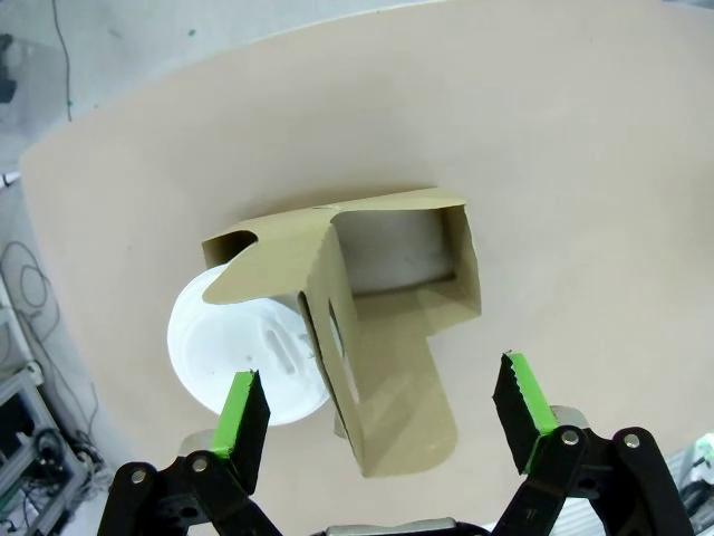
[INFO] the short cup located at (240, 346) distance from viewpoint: 18.6 cm
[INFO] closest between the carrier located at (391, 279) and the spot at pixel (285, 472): the carrier located at (391, 279)
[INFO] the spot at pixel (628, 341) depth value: 37.4 cm
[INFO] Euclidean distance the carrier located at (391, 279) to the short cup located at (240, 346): 19.6 cm
